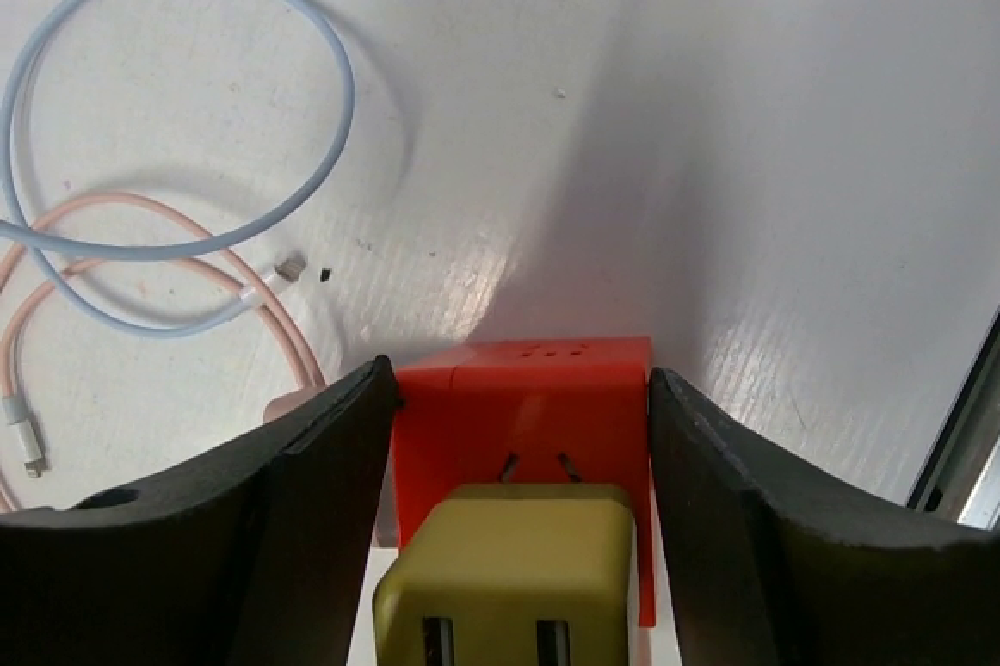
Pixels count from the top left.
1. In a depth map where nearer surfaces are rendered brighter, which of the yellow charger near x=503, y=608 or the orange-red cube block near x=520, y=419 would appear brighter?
the yellow charger
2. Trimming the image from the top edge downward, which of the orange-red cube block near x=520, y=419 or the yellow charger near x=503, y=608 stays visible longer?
the yellow charger
